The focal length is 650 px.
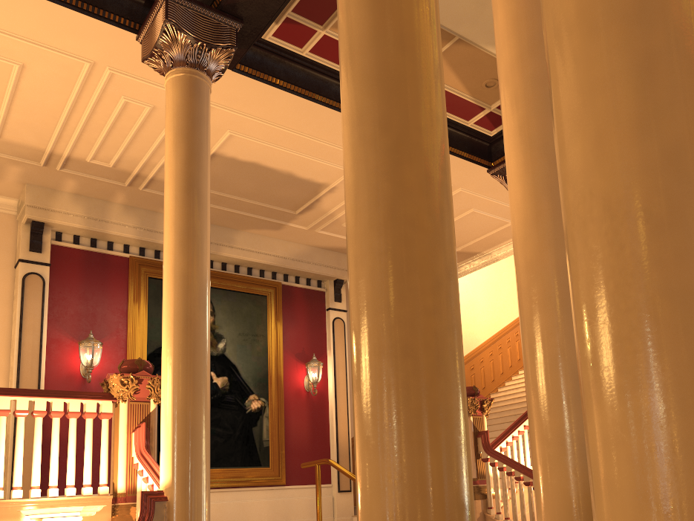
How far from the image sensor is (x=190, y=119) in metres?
5.47

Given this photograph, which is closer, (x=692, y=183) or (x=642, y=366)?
(x=642, y=366)

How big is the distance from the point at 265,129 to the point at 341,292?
4409mm

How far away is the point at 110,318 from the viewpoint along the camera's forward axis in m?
9.54

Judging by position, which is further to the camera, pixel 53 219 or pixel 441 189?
pixel 53 219

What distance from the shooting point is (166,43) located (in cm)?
563

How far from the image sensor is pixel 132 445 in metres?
5.56

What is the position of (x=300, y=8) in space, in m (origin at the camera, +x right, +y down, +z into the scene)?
(-0.42, -2.16, 6.23)

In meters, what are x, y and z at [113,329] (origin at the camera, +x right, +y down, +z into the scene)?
(-3.34, 1.01, 9.50)

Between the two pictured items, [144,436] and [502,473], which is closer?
[144,436]

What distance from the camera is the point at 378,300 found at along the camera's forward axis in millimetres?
1897

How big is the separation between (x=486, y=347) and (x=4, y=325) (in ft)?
30.8

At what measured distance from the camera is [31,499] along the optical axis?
5.01 m

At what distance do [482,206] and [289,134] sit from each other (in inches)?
138

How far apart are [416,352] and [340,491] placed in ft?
31.0

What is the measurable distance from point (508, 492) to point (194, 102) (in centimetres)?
602

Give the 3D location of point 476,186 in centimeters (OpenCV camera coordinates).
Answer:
(188, -105, 969)

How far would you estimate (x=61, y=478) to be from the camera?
8420 mm

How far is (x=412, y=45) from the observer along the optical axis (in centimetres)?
218

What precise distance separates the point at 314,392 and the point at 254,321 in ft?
5.24

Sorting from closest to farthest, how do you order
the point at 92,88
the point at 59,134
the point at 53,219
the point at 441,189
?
the point at 441,189
the point at 92,88
the point at 59,134
the point at 53,219

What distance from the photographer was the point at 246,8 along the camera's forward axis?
5.77 m

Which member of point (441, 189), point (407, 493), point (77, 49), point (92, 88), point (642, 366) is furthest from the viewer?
point (92, 88)
